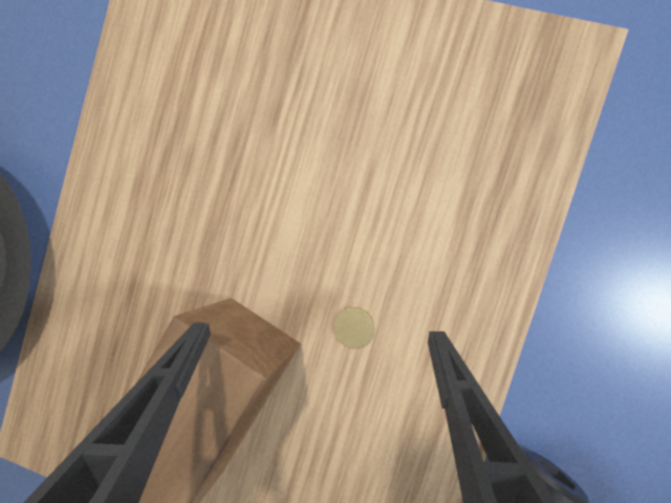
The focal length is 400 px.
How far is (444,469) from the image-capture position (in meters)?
0.203

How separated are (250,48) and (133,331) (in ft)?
0.550

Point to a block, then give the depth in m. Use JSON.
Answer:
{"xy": [216, 397], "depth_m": 0.158}

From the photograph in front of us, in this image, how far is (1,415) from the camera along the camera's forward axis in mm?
244

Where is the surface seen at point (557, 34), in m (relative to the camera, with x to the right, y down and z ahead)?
(0.105, -0.103, 0.191)

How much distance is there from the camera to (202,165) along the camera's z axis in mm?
220

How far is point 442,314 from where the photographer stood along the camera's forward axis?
202mm

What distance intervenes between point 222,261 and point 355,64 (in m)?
0.124

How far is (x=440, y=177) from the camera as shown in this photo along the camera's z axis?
0.658 feet

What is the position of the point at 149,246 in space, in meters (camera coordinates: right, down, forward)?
(-0.104, -0.003, 0.225)

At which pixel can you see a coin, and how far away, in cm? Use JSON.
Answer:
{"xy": [353, 327], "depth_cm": 20.6}

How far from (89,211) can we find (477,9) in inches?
9.13

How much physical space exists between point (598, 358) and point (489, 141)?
116 millimetres

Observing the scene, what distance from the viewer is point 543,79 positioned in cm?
19.3

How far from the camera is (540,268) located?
19.4 centimetres

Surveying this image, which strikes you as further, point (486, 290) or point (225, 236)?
point (225, 236)

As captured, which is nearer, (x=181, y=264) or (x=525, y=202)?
(x=525, y=202)

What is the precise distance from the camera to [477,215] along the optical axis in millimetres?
198

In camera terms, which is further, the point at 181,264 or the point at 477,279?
the point at 181,264
